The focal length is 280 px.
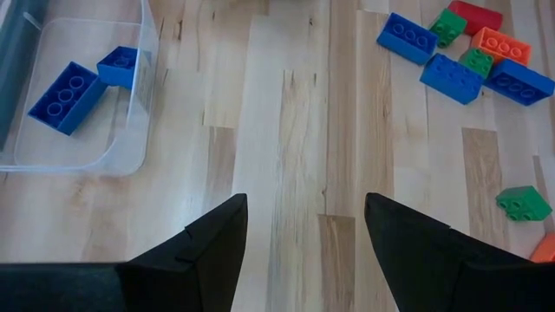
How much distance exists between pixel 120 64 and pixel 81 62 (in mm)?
60

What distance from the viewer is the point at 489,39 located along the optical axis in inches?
13.52

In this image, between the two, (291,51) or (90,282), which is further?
(291,51)

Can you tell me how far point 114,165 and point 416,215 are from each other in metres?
0.255

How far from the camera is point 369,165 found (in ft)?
1.015

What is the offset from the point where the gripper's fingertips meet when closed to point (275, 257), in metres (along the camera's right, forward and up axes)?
(-0.015, 0.167, -0.079)

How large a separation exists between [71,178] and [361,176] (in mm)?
295

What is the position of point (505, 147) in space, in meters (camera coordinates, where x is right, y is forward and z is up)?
(0.269, 0.332, 0.013)

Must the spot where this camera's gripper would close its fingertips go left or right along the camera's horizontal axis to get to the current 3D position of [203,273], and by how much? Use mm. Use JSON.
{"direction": "left", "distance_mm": 27}

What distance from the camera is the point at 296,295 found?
0.271 metres

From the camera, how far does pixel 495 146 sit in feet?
1.086

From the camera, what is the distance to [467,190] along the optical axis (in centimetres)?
31.5

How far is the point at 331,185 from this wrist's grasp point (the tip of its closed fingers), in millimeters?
195

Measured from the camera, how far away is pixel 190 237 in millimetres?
70

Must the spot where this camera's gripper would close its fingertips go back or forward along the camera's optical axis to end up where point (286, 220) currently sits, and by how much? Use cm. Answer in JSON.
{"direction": "forward", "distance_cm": 17.7}

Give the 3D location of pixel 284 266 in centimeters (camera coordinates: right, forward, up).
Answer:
(0.5, 27.6, -10.6)

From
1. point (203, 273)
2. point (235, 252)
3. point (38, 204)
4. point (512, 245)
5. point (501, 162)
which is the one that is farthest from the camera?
point (501, 162)

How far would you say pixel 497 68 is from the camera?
1.090 ft

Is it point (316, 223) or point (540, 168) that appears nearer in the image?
point (316, 223)

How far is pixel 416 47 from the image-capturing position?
1.088 feet

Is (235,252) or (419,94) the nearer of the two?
(235,252)

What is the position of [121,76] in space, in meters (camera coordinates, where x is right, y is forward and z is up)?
(-0.152, 0.268, 0.079)

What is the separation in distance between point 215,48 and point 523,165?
387 mm

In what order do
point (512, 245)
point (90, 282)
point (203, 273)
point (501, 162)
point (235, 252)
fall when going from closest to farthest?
point (90, 282), point (203, 273), point (235, 252), point (512, 245), point (501, 162)

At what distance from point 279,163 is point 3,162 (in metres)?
0.266

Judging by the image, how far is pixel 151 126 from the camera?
11.59 inches

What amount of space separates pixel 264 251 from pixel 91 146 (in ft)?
0.671
